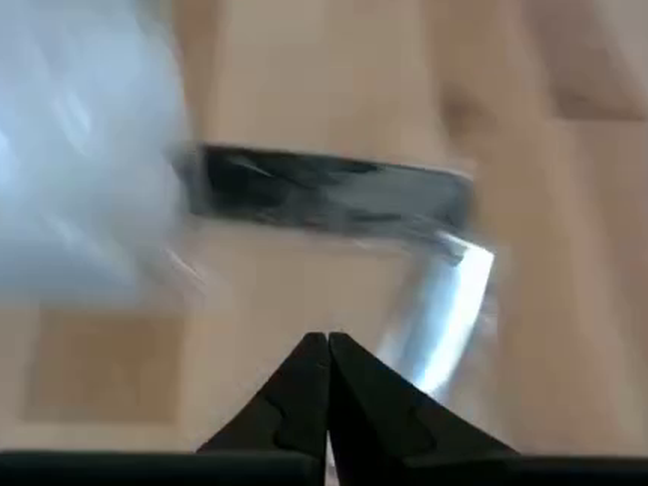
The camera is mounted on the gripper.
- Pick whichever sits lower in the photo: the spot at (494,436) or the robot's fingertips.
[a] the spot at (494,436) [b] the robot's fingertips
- a
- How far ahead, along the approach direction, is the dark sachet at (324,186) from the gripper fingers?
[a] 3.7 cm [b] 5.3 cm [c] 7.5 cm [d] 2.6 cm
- c
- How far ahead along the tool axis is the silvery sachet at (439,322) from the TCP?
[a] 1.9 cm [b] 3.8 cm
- b
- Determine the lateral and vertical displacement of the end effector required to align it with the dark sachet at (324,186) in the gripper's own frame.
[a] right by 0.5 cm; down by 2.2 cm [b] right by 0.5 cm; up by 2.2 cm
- b
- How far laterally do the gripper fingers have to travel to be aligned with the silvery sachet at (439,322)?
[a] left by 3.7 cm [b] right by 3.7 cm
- b
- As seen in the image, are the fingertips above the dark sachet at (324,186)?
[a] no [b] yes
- a
